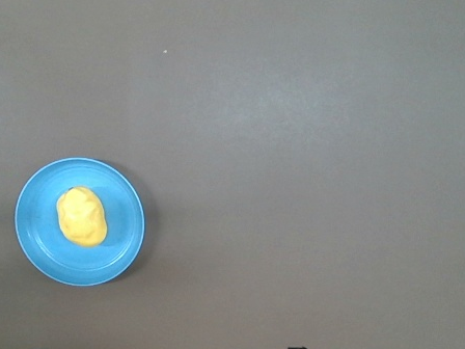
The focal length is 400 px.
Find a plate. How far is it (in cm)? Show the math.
Pixel: (122, 231)
Edge pixels: (15, 222), (144, 222)
Span in pixels = 144 - 15 = 129 px
Physical span ~ 19.9 cm
Distance from the camera = focal length * physical span / span in pixels = 400 * 19.9 / 129 = 61.7 cm
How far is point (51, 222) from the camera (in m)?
0.622
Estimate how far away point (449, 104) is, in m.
0.595
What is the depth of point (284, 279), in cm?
63.7
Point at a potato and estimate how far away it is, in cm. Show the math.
Pixel: (82, 217)
Edge pixels: (75, 187), (87, 246)
Span in pixels = sqrt((87 - 75)**2 + (246 - 187)**2) = 60 px
Physical span ~ 8.7 cm
Distance from the camera = focal length * physical span / span in pixels = 400 * 8.7 / 60 = 58.0 cm
